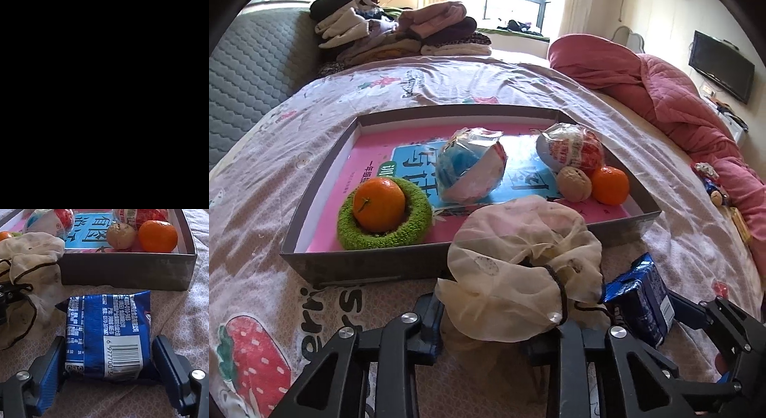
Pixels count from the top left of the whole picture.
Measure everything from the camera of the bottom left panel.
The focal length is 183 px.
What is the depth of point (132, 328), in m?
0.110
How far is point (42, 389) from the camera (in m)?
0.066
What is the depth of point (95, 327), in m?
0.108
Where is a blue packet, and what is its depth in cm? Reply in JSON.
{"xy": [110, 331], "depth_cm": 10.7}
